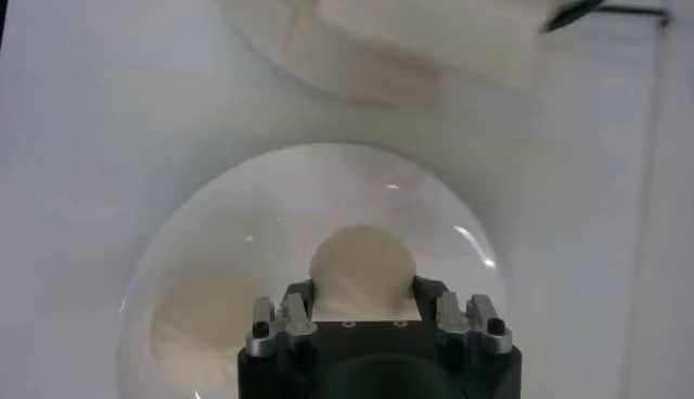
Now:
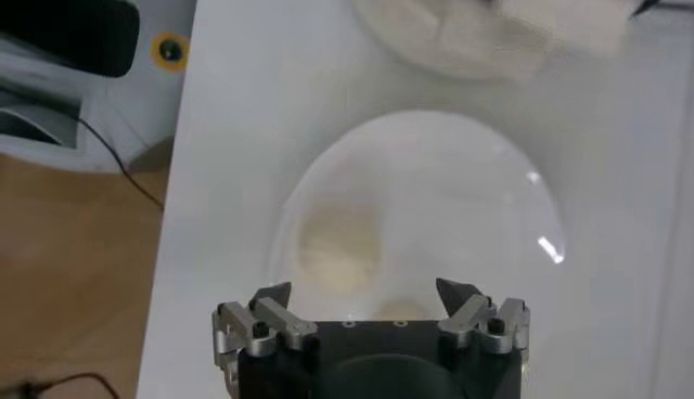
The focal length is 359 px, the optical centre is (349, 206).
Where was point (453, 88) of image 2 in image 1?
[361, 113]
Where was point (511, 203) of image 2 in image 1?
[437, 254]
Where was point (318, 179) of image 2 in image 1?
[171, 242]
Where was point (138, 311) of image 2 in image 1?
hidden
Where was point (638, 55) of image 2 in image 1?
[584, 69]
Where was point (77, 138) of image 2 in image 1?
out of view
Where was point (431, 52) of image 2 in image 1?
[327, 70]
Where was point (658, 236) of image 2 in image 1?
[616, 279]
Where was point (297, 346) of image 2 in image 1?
on the gripper
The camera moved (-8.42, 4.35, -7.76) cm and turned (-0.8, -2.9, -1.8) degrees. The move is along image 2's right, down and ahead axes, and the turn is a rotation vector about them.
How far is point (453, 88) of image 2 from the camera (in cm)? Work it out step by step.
Match in image 1: (361, 113)
Lens distortion: small
With the camera's turn undone = (361, 113) rotated by (0.8, 2.9, 1.8) degrees = (382, 108)
Disparity in x = 382 − 453 = -71 px
Pixels from centre = 382 − 349 = 33 px
Depth = (focal length × move right − pixels from centre × move ahead) ÷ disparity = (359 × (-8.42) − 33 × (-7.76)) ÷ (-71) = (-3022.78 − (-256.08)) ÷ (-71) = -2766.7 ÷ (-71) = 39.0 cm
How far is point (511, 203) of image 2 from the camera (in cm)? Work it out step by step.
Match in image 1: (437, 254)
Lens distortion: small
With the camera's turn undone = (437, 254) rotated by (0.8, 2.9, 1.8) degrees = (455, 253)
Disparity in x = 455 − 511 = -56 px
Pixels from centre = 455 − 349 = 106 px
Depth = (focal length × move right − pixels from centre × move ahead) ÷ disparity = (359 × (-8.42) − 106 × (-7.76)) ÷ (-56) = (-3022.78 − (-822.56)) ÷ (-56) = -2200.22 ÷ (-56) = 39.3 cm
